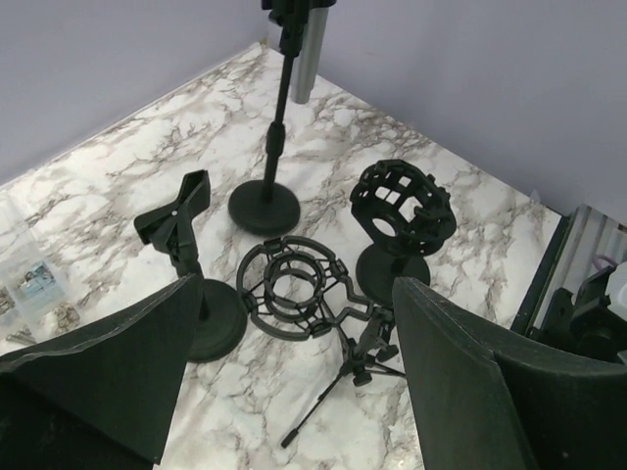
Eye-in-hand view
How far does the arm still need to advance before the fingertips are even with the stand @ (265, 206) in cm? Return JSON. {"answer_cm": 32.9}
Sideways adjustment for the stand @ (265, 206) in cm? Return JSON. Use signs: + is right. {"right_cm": -7.0}
